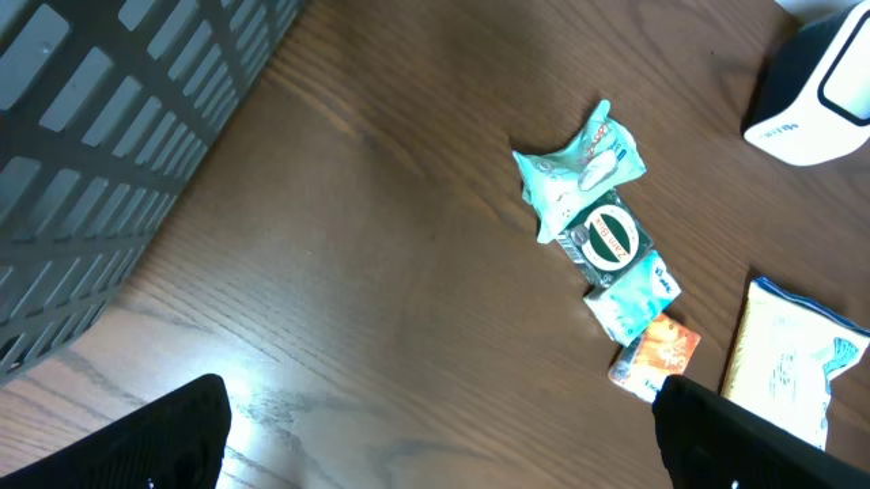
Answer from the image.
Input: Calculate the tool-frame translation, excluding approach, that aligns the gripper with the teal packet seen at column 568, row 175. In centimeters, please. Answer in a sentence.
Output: Shift 10.5 centimetres right and 3.3 centimetres down.
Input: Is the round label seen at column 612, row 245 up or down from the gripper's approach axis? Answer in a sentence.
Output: Move the gripper down.
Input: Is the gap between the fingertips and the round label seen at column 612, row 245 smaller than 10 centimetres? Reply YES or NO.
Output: NO.
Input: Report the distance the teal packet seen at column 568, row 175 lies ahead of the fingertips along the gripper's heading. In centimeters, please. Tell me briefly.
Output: About 27.3 centimetres along the axis.
